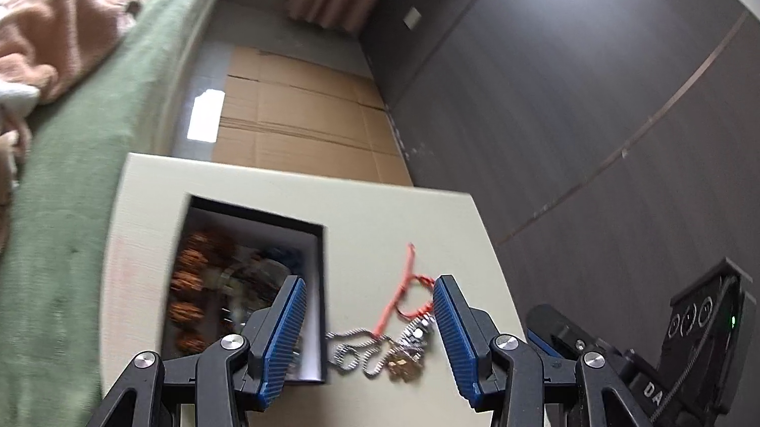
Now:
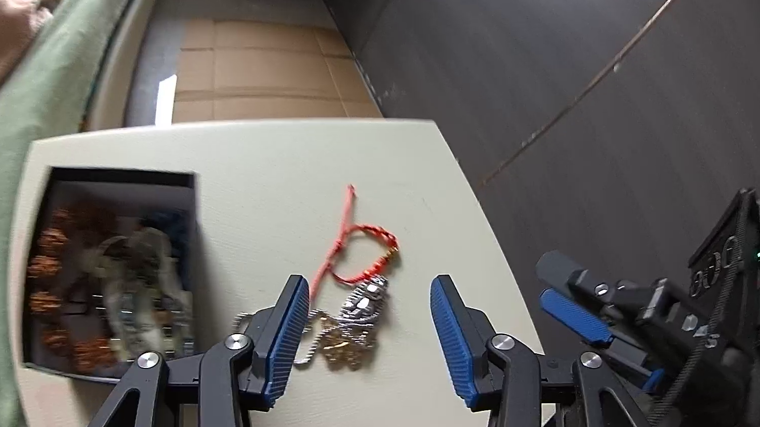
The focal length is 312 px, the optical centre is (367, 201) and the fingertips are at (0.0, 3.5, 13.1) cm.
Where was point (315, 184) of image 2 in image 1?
[385, 240]
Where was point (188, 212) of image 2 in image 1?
[303, 253]
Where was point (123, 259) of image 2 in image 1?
[248, 282]
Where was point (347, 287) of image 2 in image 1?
[405, 321]
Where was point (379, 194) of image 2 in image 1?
[426, 251]
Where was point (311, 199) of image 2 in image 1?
[383, 251]
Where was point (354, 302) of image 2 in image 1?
[411, 332]
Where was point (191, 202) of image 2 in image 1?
[315, 247]
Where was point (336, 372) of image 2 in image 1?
[396, 384]
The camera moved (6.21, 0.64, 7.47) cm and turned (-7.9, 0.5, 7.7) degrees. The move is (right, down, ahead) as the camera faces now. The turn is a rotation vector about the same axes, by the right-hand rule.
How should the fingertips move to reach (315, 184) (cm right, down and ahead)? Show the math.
In image 1: (385, 240)
Lens distortion: small
With the camera's turn undone = (385, 240) rotated by (7.9, -0.5, -7.7) degrees = (384, 194)
Disparity in x = 384 - 315 = 69 px
Pixels from centre = 384 - 367 = 17 px
Depth = (focal length * move right - pixels from centre * move ahead) / disparity = (312 * 6.21 - 17 * 7.47) / 69 = (1937.52 - 126.99) / 69 = 1810.53 / 69 = 26.2 cm
Right of the camera = (x - centre x) * depth / focal length = (315 - 367) * 26.2 / 312 = -4.4 cm
Down from the camera = (y - centre y) * depth / focal length = (184 - 201) * 26.2 / 312 = -1.4 cm
From the fingertips = (right, down, depth) - fingertips = (-4.4, -1.4, 26.2) - (0.0, 3.5, 13.1) = (-4.4, -4.9, 13.1) cm
Between the fingers? no
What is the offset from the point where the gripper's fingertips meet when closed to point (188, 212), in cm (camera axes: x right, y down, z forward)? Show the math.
In image 1: (303, 253)
Lens distortion: too large to triangulate
Depth ~ 17.5 cm
Right of the camera ~ -11.4 cm
Down from the camera ~ 0.7 cm
From the fingertips = (right, down, depth) - fingertips = (-11.4, 0.7, 17.5) - (0.0, 3.5, 13.1) = (-11.4, -2.8, 4.4) cm
Between the fingers? no
